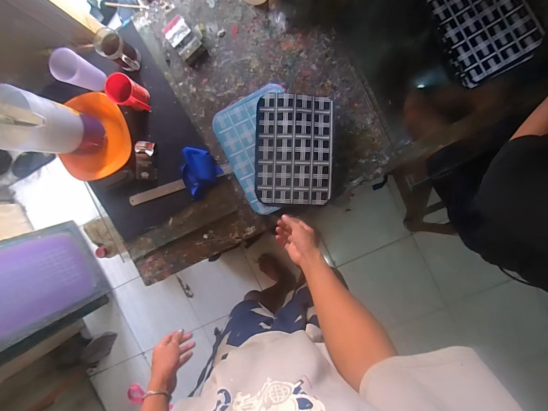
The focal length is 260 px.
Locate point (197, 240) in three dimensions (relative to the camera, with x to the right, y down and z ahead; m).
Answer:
(-0.221, 0.101, 0.765)

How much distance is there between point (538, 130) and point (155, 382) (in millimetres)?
964

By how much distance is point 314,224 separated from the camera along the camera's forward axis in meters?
1.39

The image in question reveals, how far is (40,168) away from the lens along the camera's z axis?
155.2 cm

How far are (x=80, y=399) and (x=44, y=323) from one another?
584 millimetres

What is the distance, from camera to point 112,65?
2.671 feet

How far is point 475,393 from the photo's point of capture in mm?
244

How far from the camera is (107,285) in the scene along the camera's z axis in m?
1.56

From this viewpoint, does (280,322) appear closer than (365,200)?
Yes

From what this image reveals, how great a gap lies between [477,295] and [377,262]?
19.58 inches

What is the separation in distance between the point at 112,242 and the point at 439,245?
5.124 ft

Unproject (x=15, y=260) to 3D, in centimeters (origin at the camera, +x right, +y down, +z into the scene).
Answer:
(-125.2, 26.6, 128.1)

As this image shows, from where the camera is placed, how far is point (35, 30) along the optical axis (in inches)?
25.28

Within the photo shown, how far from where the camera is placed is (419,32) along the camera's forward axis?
3.972ft

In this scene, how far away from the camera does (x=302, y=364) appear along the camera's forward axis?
316mm

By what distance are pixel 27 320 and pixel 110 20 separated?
1.54 m

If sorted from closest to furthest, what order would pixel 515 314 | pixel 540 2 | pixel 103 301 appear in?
pixel 540 2, pixel 515 314, pixel 103 301

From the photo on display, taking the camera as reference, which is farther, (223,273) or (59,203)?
(59,203)

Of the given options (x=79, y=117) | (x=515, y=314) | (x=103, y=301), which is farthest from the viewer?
(x=103, y=301)

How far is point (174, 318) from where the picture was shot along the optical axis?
5.141ft

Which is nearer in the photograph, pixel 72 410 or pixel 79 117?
pixel 79 117

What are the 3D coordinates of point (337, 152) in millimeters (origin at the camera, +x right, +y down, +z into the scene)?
(170, -143, 705)

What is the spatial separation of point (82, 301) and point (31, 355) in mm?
293
